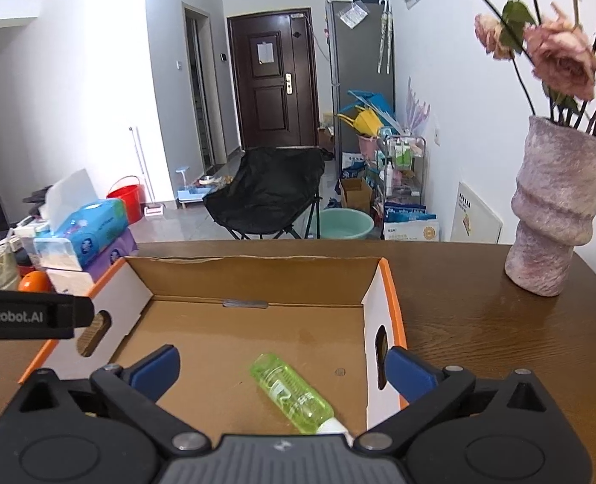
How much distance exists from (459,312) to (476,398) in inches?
12.59

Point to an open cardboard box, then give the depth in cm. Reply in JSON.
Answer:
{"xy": [249, 277], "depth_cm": 37.0}

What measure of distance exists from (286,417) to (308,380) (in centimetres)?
5.3

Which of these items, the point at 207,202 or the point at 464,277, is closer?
the point at 464,277

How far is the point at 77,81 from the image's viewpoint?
2161 mm

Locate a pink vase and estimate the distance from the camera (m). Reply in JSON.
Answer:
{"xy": [552, 213], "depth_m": 0.306}

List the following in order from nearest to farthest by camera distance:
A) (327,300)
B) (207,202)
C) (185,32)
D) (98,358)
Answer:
(98,358) < (327,300) < (207,202) < (185,32)

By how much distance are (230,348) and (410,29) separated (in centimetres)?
234.3

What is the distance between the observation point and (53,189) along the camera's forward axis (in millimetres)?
346

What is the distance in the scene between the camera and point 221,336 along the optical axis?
34.1cm

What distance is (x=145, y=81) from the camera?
220.1 centimetres

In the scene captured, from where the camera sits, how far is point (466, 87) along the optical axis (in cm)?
111.6

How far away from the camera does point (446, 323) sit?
13.35 inches

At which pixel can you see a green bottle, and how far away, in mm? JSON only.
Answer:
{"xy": [292, 392], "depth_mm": 238}

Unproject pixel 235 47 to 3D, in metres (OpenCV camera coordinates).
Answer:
(-0.853, -2.825, 3.891)

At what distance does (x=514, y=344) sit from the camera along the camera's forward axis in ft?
0.97

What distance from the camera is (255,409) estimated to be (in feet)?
0.84

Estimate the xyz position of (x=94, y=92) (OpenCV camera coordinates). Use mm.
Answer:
(-1812, -1422, 2226)

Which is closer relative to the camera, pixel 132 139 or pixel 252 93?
pixel 132 139

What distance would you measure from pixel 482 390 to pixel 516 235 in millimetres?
427
